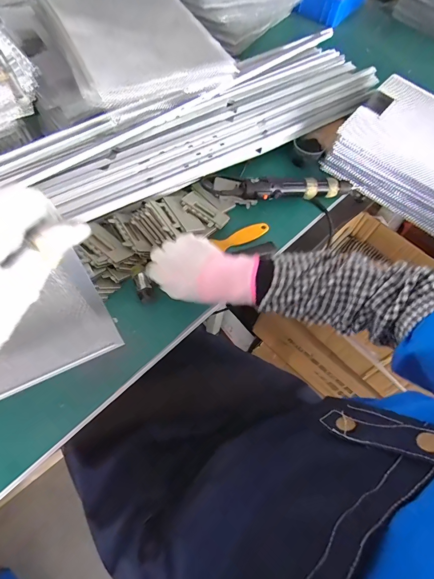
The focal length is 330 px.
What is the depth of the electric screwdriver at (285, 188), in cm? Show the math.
Edges: (204, 188), (351, 188)
Actual size across the line of sight: about 27.1 cm
Size in pixels = 351 - 204 = 147 px
Depth = focal length * actual size / size in pixels = 330 * 27.1 / 147 = 60.8 cm
